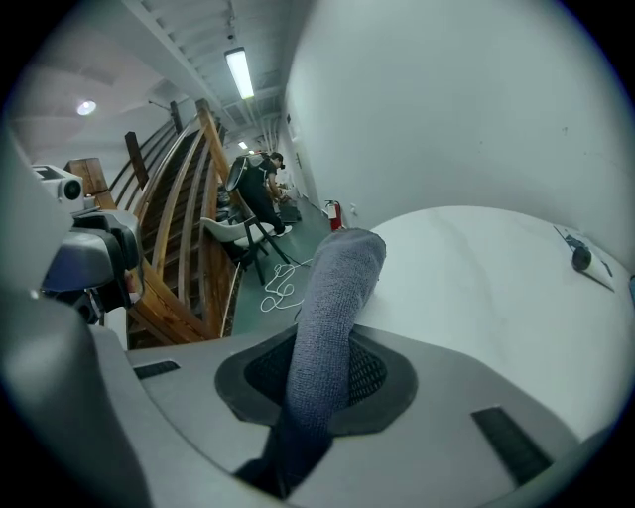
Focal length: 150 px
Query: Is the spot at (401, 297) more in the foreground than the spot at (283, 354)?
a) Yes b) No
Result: b
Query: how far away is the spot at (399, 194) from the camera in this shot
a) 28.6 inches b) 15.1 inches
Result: a
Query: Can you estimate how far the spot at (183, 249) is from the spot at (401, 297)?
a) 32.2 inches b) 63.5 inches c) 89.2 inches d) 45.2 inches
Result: d
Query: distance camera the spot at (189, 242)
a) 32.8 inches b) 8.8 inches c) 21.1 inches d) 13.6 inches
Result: a
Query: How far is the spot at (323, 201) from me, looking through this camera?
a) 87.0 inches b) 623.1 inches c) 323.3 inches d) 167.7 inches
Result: a
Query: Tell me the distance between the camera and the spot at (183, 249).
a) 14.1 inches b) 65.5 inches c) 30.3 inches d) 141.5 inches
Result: c
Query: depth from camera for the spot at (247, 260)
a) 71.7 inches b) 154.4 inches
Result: a
